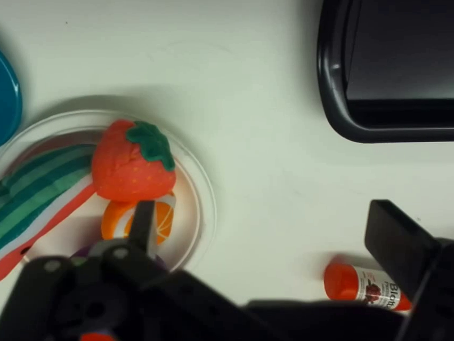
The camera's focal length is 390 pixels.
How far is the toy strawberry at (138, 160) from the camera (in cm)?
25.0
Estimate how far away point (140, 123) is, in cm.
25.9
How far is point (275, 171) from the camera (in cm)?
32.1
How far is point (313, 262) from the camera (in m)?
0.365
